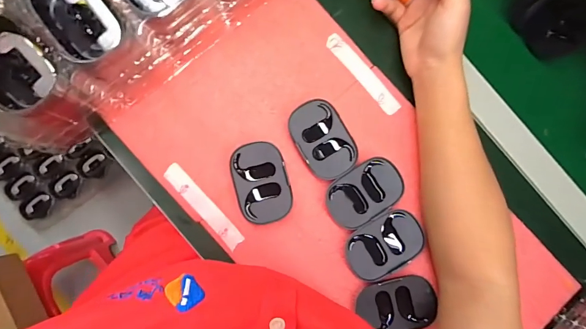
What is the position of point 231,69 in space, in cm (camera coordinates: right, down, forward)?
(-7.0, -10.7, 40.8)

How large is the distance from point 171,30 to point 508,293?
403mm

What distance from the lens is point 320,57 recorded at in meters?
0.416

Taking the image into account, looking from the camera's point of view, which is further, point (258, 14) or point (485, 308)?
point (258, 14)

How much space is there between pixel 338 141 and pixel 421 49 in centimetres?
12.8

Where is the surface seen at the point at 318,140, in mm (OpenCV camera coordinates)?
(29, -27, 399)

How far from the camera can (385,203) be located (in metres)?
0.392

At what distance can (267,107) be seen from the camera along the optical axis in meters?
0.409

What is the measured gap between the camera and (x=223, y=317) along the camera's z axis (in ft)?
0.806

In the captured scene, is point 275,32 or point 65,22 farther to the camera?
point 275,32

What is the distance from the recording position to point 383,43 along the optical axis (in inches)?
17.48

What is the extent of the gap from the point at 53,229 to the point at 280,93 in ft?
3.199

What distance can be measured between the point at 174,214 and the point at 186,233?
0.082 ft

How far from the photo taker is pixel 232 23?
16.20 inches

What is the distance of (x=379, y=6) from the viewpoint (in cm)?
40.0

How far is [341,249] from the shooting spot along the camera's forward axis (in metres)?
0.398

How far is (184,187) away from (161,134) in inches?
2.58

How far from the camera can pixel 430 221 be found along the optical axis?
38.0 centimetres

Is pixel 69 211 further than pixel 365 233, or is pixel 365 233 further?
pixel 69 211

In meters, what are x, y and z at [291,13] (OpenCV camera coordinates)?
(-0.001, -0.176, 0.422)

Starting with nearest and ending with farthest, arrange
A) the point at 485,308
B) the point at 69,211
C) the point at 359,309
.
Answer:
1. the point at 485,308
2. the point at 359,309
3. the point at 69,211

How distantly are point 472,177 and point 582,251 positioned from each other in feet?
0.682

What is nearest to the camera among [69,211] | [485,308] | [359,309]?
[485,308]
